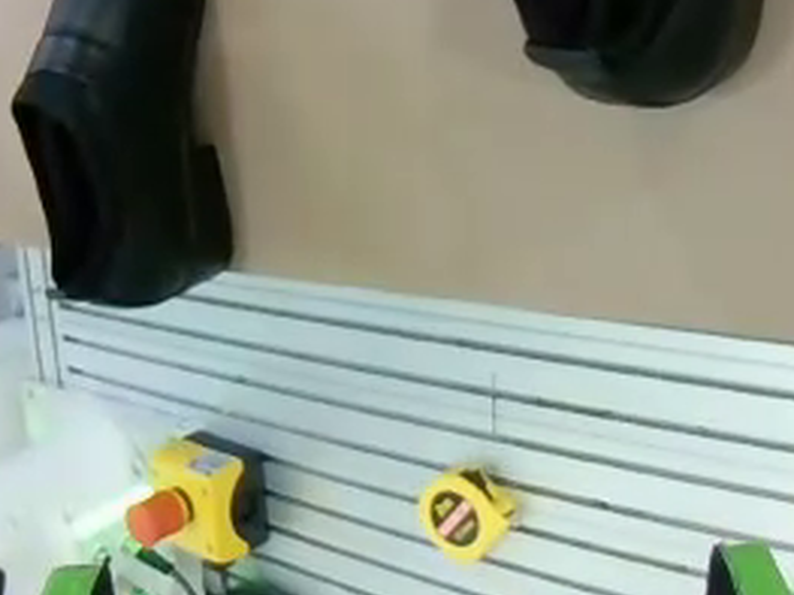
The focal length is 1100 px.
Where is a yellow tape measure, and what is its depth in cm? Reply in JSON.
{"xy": [466, 508], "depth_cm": 69.8}
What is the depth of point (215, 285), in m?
0.832
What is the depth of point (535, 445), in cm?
67.8
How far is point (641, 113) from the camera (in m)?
0.436
